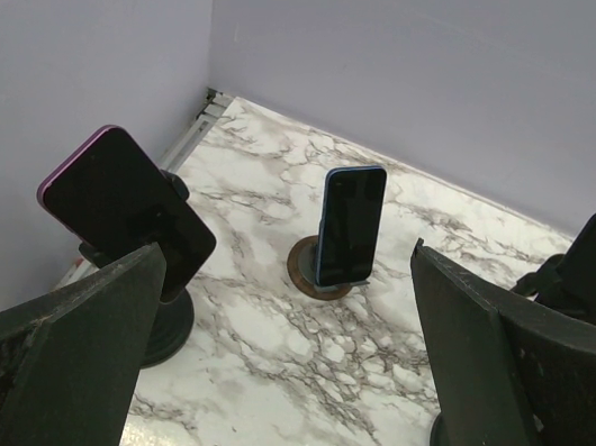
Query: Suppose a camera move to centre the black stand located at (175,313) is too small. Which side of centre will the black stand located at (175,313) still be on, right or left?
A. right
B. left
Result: B. left
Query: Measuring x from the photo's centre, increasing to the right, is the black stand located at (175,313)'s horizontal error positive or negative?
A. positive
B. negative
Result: B. negative
